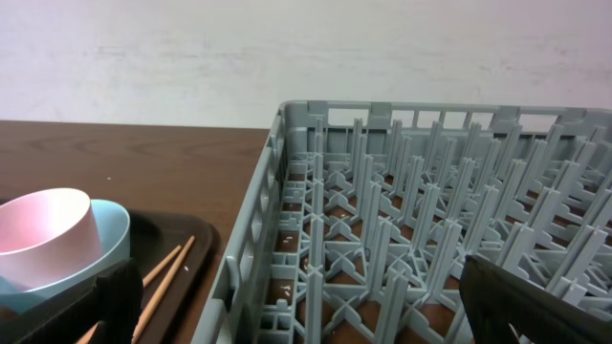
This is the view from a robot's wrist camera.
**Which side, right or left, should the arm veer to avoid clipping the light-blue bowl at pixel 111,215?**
right

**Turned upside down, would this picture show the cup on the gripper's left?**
no

